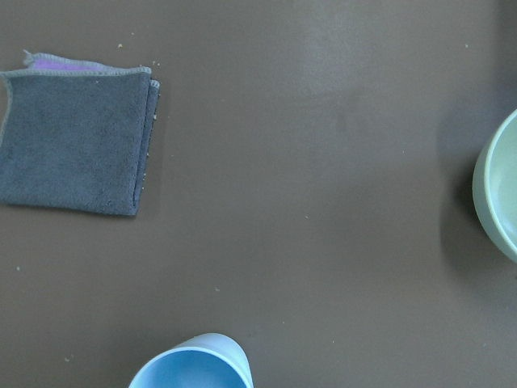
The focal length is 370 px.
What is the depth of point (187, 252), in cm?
30.3
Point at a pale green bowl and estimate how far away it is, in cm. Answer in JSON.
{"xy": [485, 191], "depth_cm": 24.2}
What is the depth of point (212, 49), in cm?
32.7
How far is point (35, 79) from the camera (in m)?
0.318
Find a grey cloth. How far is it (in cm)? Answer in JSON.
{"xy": [77, 125], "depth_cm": 31.2}
